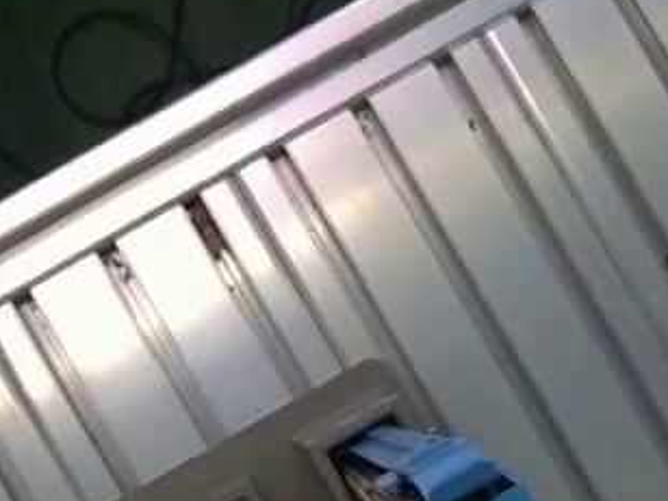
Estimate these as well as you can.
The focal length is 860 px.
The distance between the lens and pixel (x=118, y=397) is 0.339m.
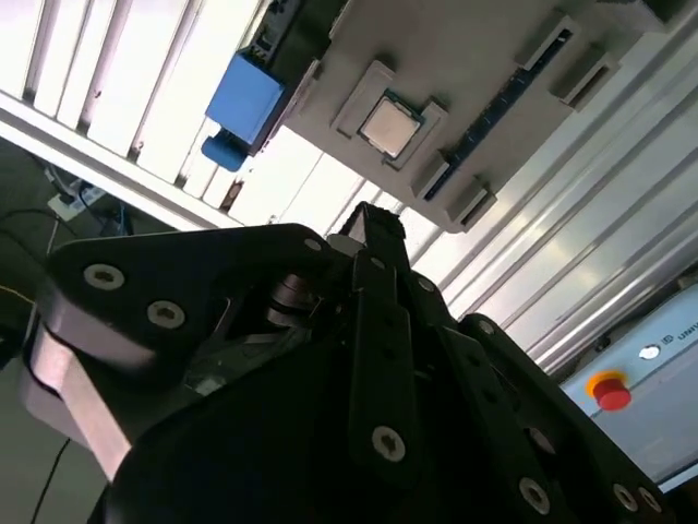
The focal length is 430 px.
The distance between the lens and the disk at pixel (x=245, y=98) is 0.159m.
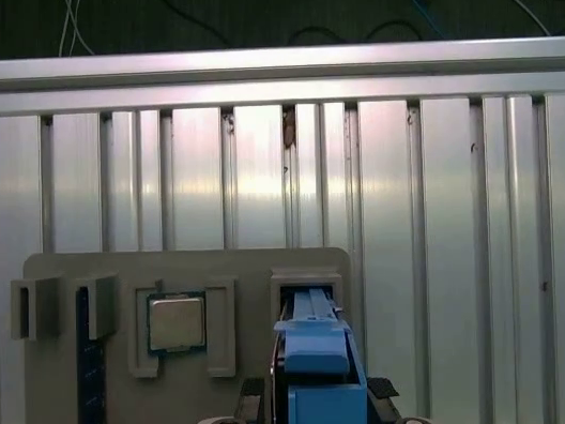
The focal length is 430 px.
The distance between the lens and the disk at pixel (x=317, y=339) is 0.118m.
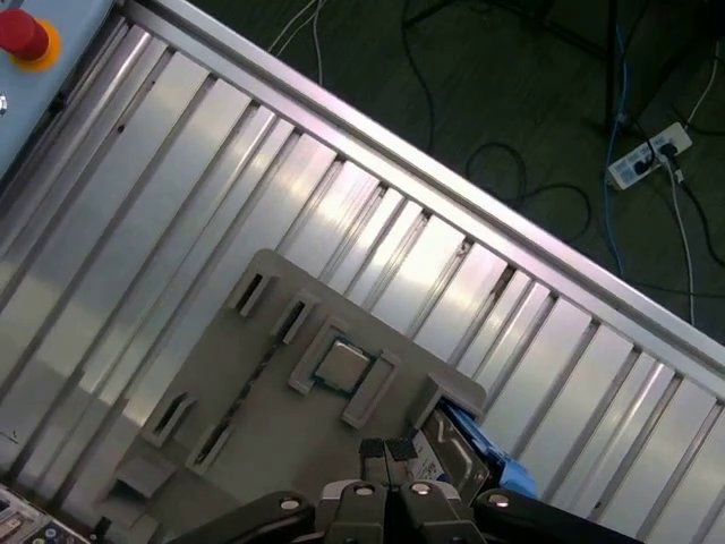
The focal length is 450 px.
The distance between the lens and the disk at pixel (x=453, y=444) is 0.242m.
